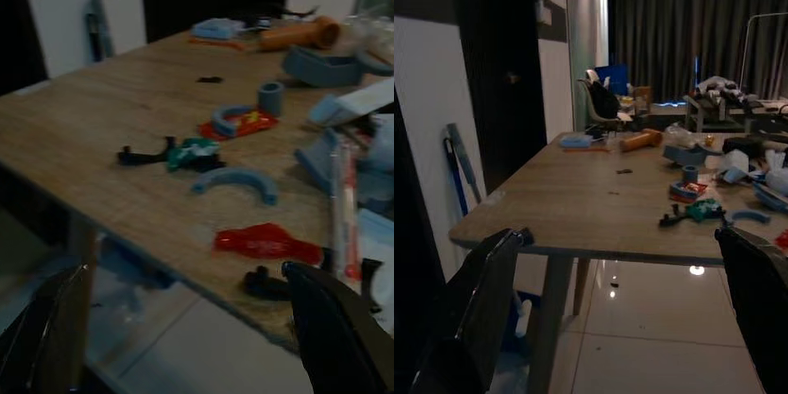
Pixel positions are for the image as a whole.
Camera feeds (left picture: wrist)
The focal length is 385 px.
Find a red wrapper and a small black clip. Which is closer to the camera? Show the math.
Red wrapper: pixel (267, 242), depth ≈ 24.6 cm
Small black clip: pixel (267, 284), depth ≈ 21.3 cm
Comparison: 21.3 < 24.6
Answer: small black clip
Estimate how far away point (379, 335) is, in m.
0.075
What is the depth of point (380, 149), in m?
0.297
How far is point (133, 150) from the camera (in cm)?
37.7
